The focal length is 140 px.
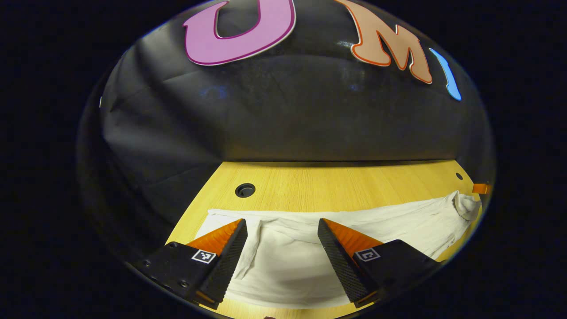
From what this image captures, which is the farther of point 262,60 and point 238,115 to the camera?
point 238,115

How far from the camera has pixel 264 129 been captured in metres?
0.323

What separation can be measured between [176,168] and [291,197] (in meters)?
0.387

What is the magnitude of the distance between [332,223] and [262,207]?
195 mm

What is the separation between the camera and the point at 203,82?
0.235 meters

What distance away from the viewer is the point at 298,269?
160 millimetres

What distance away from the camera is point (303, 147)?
35.4 cm

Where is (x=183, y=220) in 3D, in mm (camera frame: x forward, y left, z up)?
(257, 246, -164)

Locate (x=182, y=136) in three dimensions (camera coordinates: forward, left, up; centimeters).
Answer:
(33.6, 30.0, 8.5)

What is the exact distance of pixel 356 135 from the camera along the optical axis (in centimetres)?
29.7

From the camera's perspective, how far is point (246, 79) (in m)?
0.235

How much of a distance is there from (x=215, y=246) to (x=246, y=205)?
0.722 feet

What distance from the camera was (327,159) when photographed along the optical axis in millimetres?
370

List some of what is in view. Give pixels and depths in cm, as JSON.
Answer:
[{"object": "light wooden tabletop", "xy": [336, 186], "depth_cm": 32.1}]

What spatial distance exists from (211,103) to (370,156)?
433 mm

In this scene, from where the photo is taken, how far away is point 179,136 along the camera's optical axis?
1.088 feet

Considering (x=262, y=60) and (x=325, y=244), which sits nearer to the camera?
(x=325, y=244)
